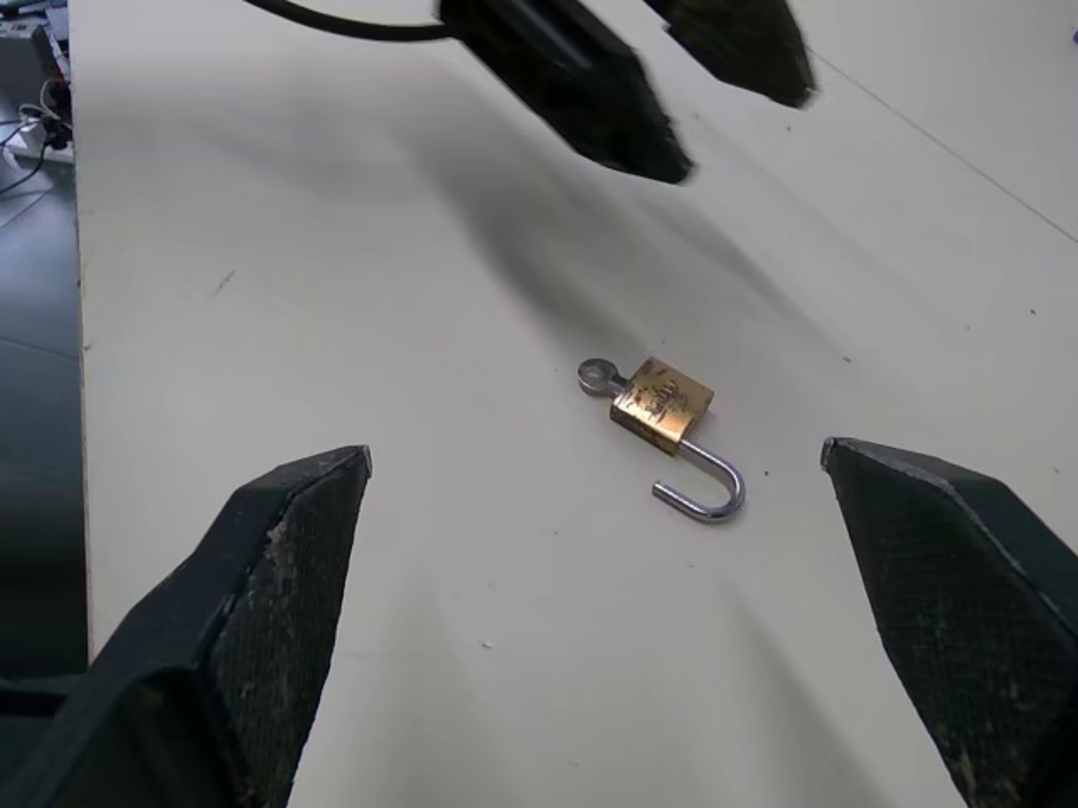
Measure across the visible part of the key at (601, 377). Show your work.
Actual span ≈ 1.5 cm
Edge pixels: (578, 377), (624, 377)
Apparent span = 624 - 578 = 46 px
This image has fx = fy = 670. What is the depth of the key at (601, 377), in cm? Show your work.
Distance = focal length * actual span / apparent span = 670 * 1.5 / 46 = 21.8 cm
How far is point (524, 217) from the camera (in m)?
0.26
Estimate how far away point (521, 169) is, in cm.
27.6
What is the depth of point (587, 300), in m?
0.23
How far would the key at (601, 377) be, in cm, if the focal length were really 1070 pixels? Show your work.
Distance = focal length * actual span / apparent span = 1070 * 1.5 / 46 = 34.9 cm
